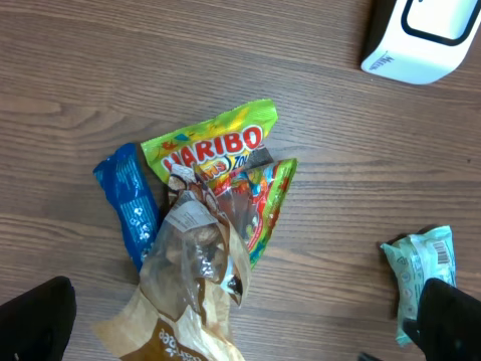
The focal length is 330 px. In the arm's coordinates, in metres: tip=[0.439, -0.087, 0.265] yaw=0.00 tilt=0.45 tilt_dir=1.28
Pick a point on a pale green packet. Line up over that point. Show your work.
Pale green packet: pixel (420, 255)
Going straight down, the gripper lands at: (210, 212)
Offset right in the picture ≈ 0.233 m
Offset up in the picture ≈ -0.055 m
Picture right, in the arm's axes = (cos(yaw), sin(yaw)) = (cos(0.00), sin(0.00)) = (1.000, 0.000)
Picture up, in the arm's axes = (-sin(yaw), cos(yaw)) = (0.000, 1.000)
Move = offset right * picture right + offset up * picture up = 0.233 * (1.000, 0.000) + (-0.055) * (0.000, 1.000) = (0.233, -0.055) m
New position = tip + move = (0.439, -0.087) + (0.233, -0.055) = (0.672, -0.142) m
Distance to move = sqrt(0.233^2 + (-0.055)^2) = 0.239 m
Lined up already (within 0.02 m)? 0.239 >= 0.02, so no
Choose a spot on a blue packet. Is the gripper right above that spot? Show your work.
Blue packet: pixel (118, 175)
Going straight down, the gripper lands at: (210, 212)
Offset right in the picture ≈ -0.084 m
Offset up in the picture ≈ 0.031 m
Picture right, in the arm's axes = (cos(yaw), sin(yaw)) = (cos(0.00), sin(0.00)) = (1.000, 0.000)
Picture up, in the arm's axes = (-sin(yaw), cos(yaw)) = (0.000, 1.000)
Move = offset right * picture right + offset up * picture up = -0.084 * (1.000, 0.000) + 0.031 * (0.000, 1.000) = (-0.084, 0.031) m
New position = tip + move = (0.439, -0.087) + (-0.084, 0.031) = (0.355, -0.056) m
Distance to move = sqrt((-0.084)^2 + 0.031^2) = 0.090 m
Lined up (within 0.02 m)? 0.090 >= 0.02, so no
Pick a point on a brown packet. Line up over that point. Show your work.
Brown packet: pixel (171, 326)
Going straight down, the gripper lands at: (210, 212)
Offset right in the picture ≈ -0.033 m
Offset up in the picture ≈ -0.093 m
Picture right, in the arm's axes = (cos(yaw), sin(yaw)) = (cos(0.00), sin(0.00)) = (1.000, 0.000)
Picture up, in the arm's axes = (-sin(yaw), cos(yaw)) = (0.000, 1.000)
Move = offset right * picture right + offset up * picture up = -0.033 * (1.000, 0.000) + (-0.093) * (0.000, 1.000) = (-0.033, -0.093) m
New position = tip + move = (0.439, -0.087) + (-0.033, -0.093) = (0.406, -0.180) m
Distance to move = sqrt((-0.033)^2 + (-0.093)^2) = 0.099 m
Lined up already (within 0.02 m)? 0.099 >= 0.02, so no
